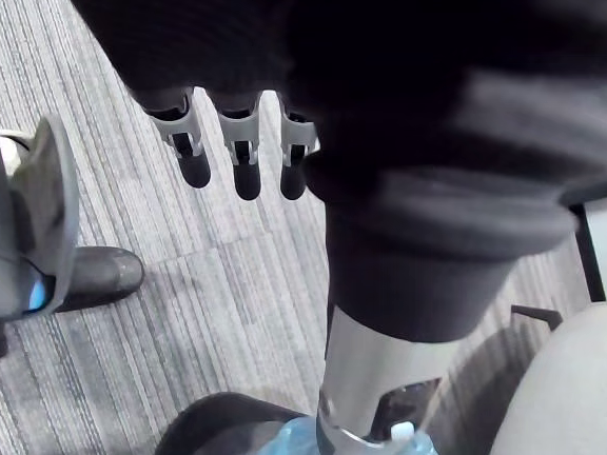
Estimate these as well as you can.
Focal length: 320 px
the spot at [351, 307] distance to camera	77 mm.
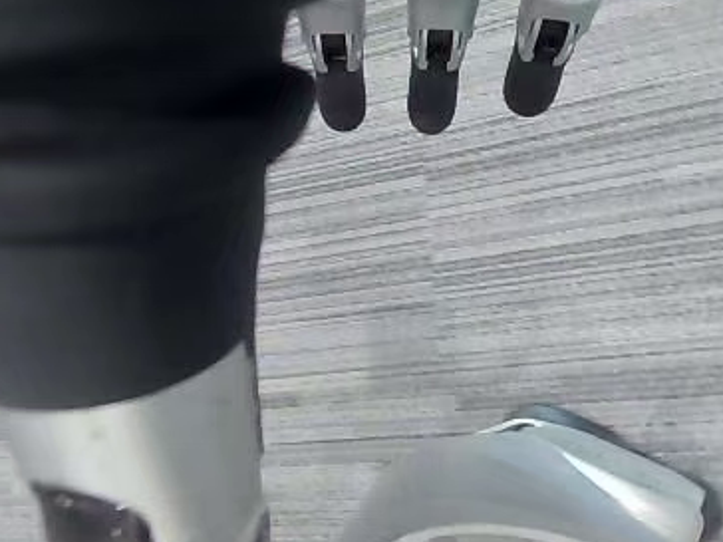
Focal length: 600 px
the spot at [372, 409] distance to camera	631 mm.
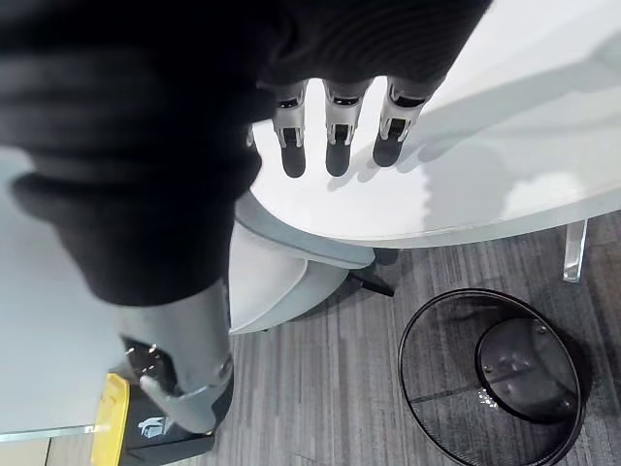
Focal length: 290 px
the spot at [247, 224] distance to camera	484 mm.
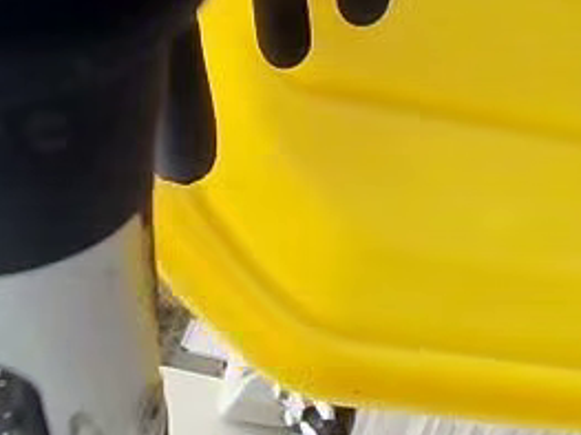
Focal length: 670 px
the spot at [149, 113] distance to camera	59 mm.
